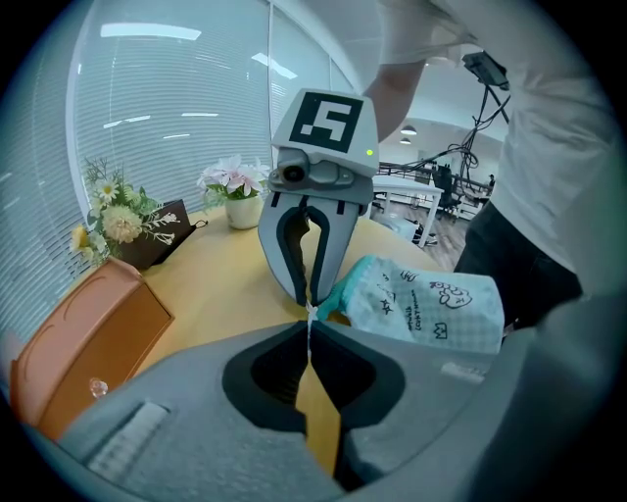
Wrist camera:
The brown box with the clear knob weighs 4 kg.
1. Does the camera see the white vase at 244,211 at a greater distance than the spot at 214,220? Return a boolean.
false
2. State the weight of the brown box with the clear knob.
4 kg
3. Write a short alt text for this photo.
Two grippers meet over a yellow table with flowers, a brown box and a soft printed pouch.
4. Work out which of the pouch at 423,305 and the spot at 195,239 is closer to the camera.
It's the pouch at 423,305.
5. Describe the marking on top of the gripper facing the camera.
A black and white square marker
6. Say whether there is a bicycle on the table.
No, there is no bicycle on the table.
